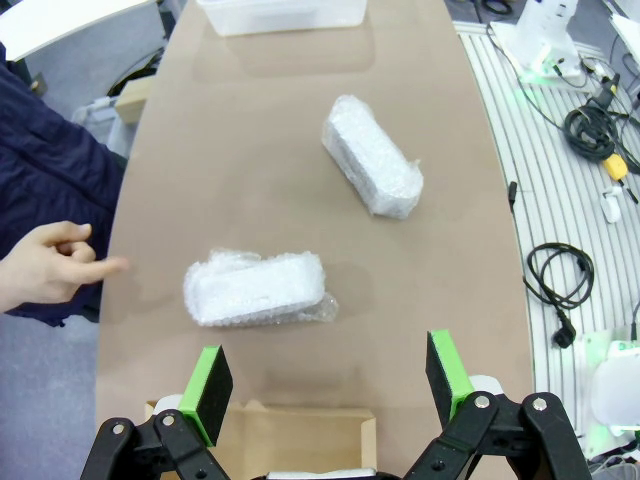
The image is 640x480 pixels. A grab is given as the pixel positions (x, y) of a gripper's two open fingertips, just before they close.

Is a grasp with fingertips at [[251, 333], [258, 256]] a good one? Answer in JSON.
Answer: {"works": true}

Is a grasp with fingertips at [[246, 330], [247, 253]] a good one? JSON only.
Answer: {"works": true}

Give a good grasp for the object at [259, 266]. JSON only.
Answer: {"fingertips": [[254, 332], [255, 256]]}

